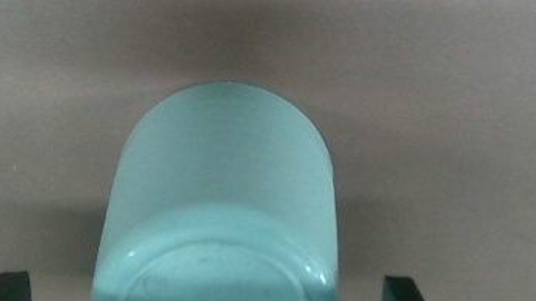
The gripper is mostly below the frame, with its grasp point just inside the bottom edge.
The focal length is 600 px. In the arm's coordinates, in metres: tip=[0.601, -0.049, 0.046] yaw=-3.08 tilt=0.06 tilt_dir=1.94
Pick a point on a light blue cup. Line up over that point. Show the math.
Light blue cup: pixel (214, 294)
Where the gripper would land: (212, 290)
Gap right in the image ≈ 0.002 m
Gap up in the image ≈ 0.018 m
Image right, in the arm's axes = (cos(yaw), sin(yaw)) = (cos(-3.08), sin(-3.08)) = (-0.998, -0.062)
Image up, in the arm's axes = (-sin(yaw), cos(yaw)) = (0.062, -0.998)
Move = gap right × image right + gap up × image up = 0.002 × (-0.998, -0.062) + 0.018 × (0.062, -0.998) = (-0.001, -0.018) m
New position = tip + move = (0.601, -0.049) + (-0.001, -0.018) = (0.600, -0.067) m
Length of the move = √((-0.001)² + (-0.018)²) = 0.018 m
Lined up before the move (within 0.02 m)? 0.018 < 0.02, so yes
